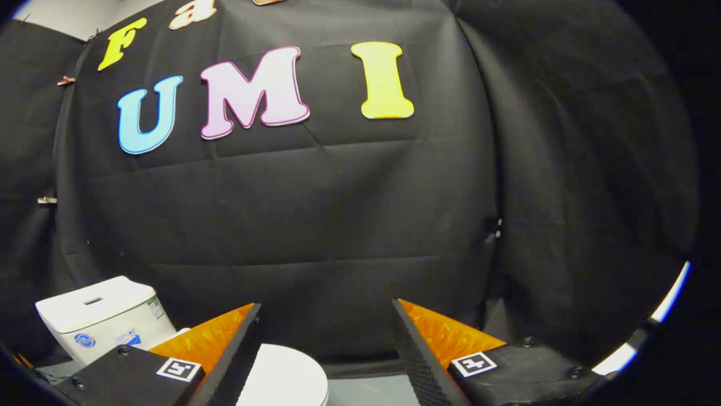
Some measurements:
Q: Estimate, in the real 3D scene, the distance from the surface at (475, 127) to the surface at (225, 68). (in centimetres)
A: 86.9 centimetres
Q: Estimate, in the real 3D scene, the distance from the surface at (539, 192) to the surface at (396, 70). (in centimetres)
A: 58.8 centimetres
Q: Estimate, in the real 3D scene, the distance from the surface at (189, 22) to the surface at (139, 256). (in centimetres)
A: 119.8 centimetres
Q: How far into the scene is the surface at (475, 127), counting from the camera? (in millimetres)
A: 720 millimetres
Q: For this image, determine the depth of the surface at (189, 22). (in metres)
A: 0.710 metres
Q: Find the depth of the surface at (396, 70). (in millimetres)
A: 727 millimetres
